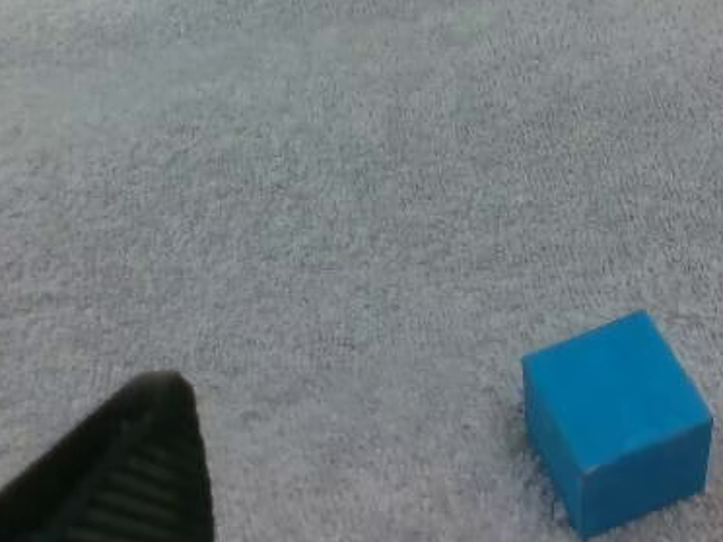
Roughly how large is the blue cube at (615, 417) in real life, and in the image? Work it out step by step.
Actual size ~ 3.9 cm
Opposite edges: (581, 333), (654, 509)
Size in pixels = sqrt((654 - 581)**2 + (509 - 333)**2) = 191 px
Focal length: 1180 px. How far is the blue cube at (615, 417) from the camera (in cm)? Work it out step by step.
Depth = focal length * actual size / size in pixels = 1180 * 3.9 / 191 = 24.1 cm
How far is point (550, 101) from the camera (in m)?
0.340
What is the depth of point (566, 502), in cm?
24.5
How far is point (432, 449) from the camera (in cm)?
26.2
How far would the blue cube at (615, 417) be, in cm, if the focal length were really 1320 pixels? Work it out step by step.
Depth = focal length * actual size / size in pixels = 1320 * 3.9 / 191 = 27.0 cm
